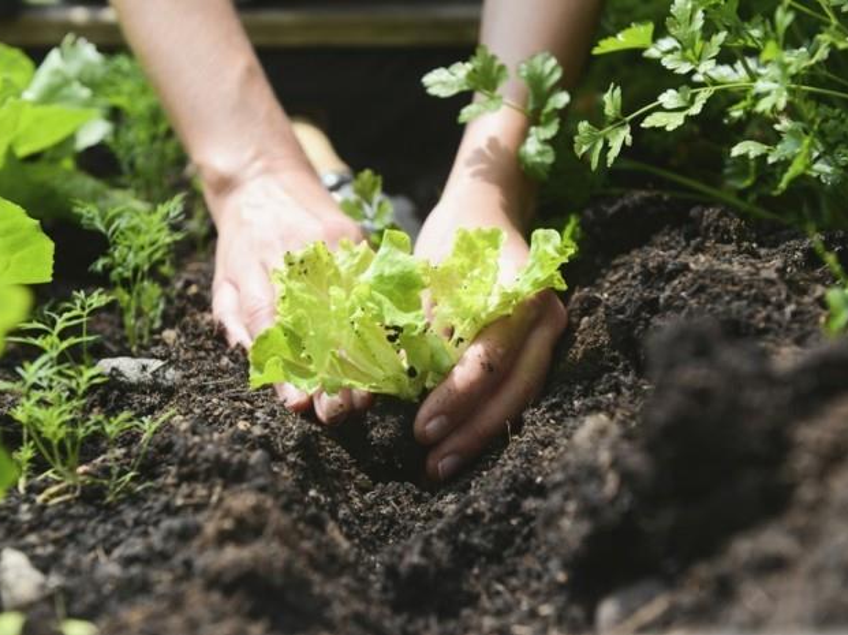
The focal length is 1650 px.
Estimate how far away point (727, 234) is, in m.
1.024
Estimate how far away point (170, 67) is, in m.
1.174
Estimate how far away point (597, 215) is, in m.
1.093
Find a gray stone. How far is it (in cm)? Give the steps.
Pixel: (626, 604)
Edges: (597, 624), (660, 582)
Apparent size = sqrt((660 - 597)^2 + (624 - 582)^2) = 76 px
Real size ≈ 3.5 cm
Distance from the camera = focal length * real size / apparent size = 1650 * 3.5 / 76 = 76.0 cm
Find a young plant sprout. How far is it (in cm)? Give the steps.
Pixel: (67, 403)
Edges: (51, 310), (83, 482)
Apparent size = sqrt((83 - 51)^2 + (482 - 310)^2) = 175 px
Real size ≈ 9.7 cm
Distance from the camera = focal length * real size / apparent size = 1650 * 9.7 / 175 = 91.5 cm
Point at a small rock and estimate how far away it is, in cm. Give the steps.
Pixel: (138, 372)
Edges: (96, 365), (176, 376)
Apparent size = sqrt((176 - 96)^2 + (376 - 365)^2) = 81 px
Real size ≈ 5.0 cm
Distance from the camera = focal length * real size / apparent size = 1650 * 5.0 / 81 = 101.9 cm
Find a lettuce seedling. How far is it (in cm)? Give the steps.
Pixel: (389, 314)
Edges: (250, 355), (572, 254)
Apparent size = sqrt((572 - 250)^2 + (355 - 254)^2) = 337 px
Real size ≈ 19.3 cm
Distance from the camera = focal length * real size / apparent size = 1650 * 19.3 / 337 = 94.5 cm
